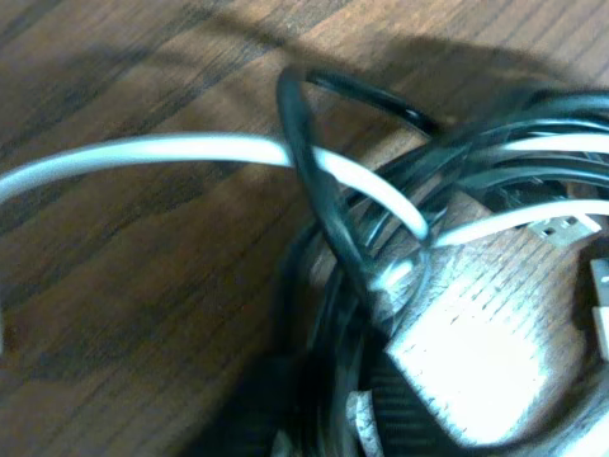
lens-to-pixel x=286, y=286 distance (centimeters) = 9.4
lens-to-pixel x=206, y=74 distance (centimeters) = 8.9
lens-to-pixel x=225, y=119 distance (centimeters) = 9.1
lens-to-pixel x=47, y=296 distance (centimeters) = 9.0
lens-to-pixel x=94, y=244 distance (centimeters) = 9.0
lens-to-pixel x=457, y=227 distance (centimeters) = 9.5
sensor-to-pixel x=83, y=433 distance (centimeters) = 9.5
